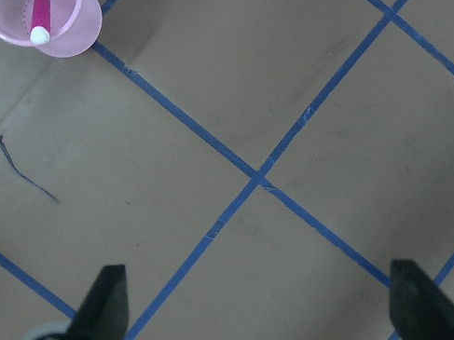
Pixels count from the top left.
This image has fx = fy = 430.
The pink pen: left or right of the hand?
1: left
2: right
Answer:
1
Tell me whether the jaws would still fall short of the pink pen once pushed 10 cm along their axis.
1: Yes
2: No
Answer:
1
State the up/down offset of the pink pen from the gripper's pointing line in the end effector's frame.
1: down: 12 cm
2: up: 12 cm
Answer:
2
